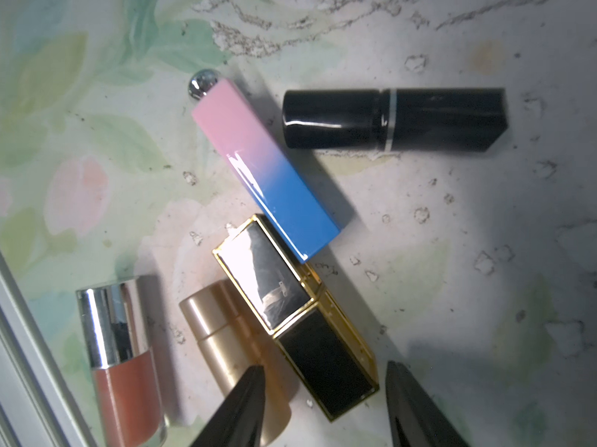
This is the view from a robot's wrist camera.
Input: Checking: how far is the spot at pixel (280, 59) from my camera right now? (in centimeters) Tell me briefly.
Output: Measured from the camera, the spot at pixel (280, 59) is 11.0 centimeters away.
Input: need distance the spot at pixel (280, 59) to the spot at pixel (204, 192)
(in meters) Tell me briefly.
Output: The spot at pixel (280, 59) and the spot at pixel (204, 192) are 0.064 meters apart.
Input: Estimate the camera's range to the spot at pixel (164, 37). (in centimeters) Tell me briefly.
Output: The distance from the camera to the spot at pixel (164, 37) is 12.1 centimeters.
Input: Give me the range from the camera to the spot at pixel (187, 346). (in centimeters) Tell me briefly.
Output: The spot at pixel (187, 346) appears at a camera distance of 12.5 centimeters.
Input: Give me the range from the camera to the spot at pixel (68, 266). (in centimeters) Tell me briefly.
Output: The range from the camera to the spot at pixel (68, 266) is 13.7 centimeters.
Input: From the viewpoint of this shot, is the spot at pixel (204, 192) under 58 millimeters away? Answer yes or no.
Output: No.
